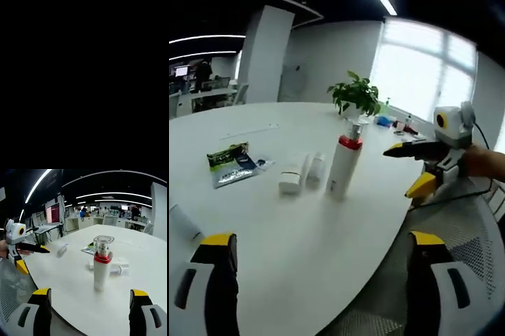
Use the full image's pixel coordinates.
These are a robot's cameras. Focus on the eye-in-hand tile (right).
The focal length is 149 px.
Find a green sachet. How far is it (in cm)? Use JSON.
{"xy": [232, 162], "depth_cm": 33.4}
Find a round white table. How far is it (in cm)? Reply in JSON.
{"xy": [305, 238], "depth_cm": 22.0}
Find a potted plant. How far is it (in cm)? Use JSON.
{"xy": [354, 94], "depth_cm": 88.6}
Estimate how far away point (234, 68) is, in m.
3.74
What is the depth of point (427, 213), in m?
0.26
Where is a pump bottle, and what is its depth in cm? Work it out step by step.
Location: (344, 166)
Opposite edges: (334, 154), (356, 161)
Size in the image = √((356 - 334)² + (161 - 154)²) = 23 px
Actual size ≈ 4.2 cm
Depth = focal length · actual size / size in the image = 149 · 4.2 / 23 = 27.2 cm
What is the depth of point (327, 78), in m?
2.64
